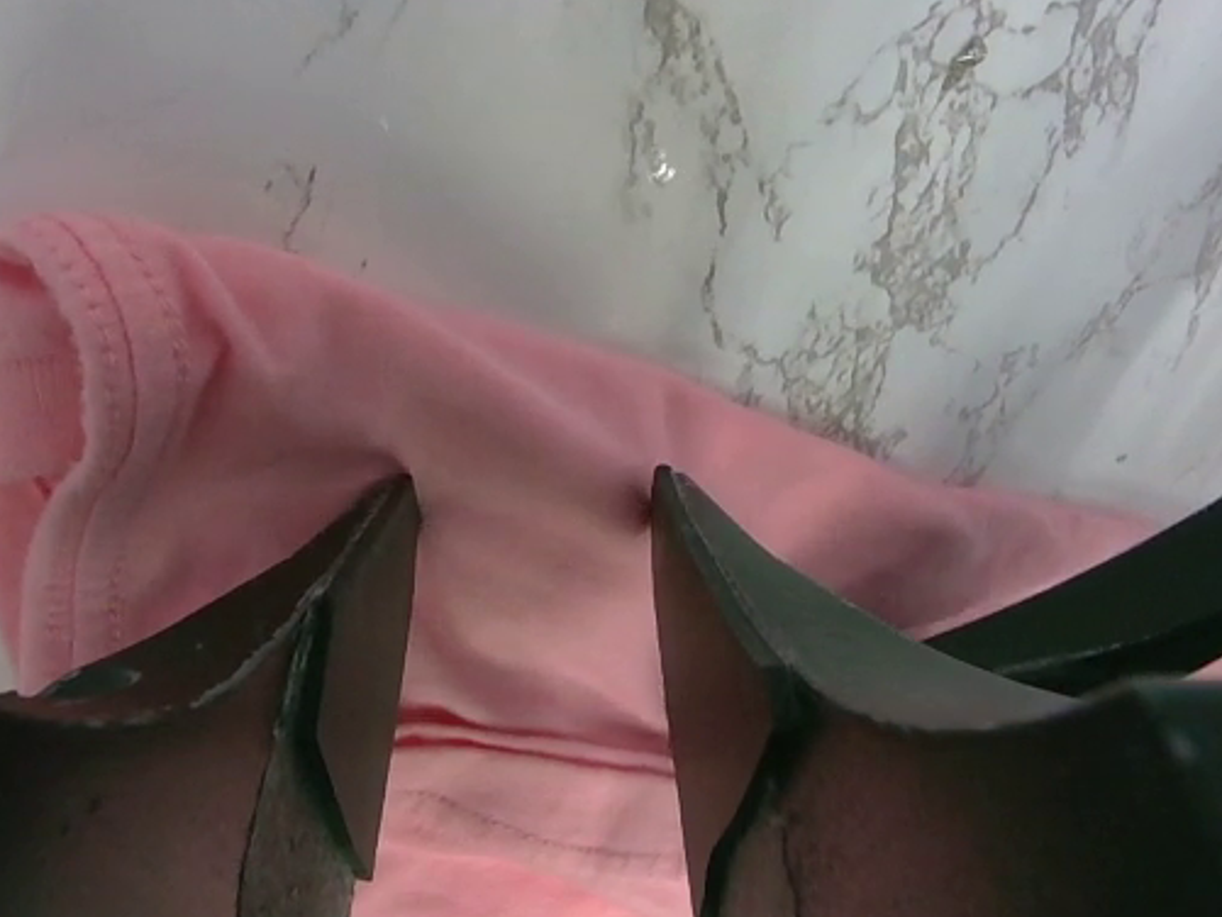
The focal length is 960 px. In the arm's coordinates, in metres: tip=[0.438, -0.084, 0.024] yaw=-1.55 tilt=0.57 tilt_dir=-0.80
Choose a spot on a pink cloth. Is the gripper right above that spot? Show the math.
Pink cloth: at (152, 406)
Where the gripper would land: (527, 491)
Gap right in the image ≈ -0.050 m
Gap up in the image ≈ 0.032 m
Image right, in the arm's axes = (cos(yaw), sin(yaw)) = (cos(-1.55), sin(-1.55)) = (0.021, -1.000)
Image up, in the arm's axes = (-sin(yaw), cos(yaw)) = (1.000, 0.021)
Move = gap right × image right + gap up × image up = -0.050 × (0.021, -1.000) + 0.032 × (1.000, 0.021) = (0.031, 0.051) m
New position = tip + move = (0.438, -0.084) + (0.031, 0.051) = (0.469, -0.033) m
Length of the move = √(0.031² + 0.051²) = 0.060 m
Lined up (within 0.02 m)? 0.060 ≥ 0.02, so no
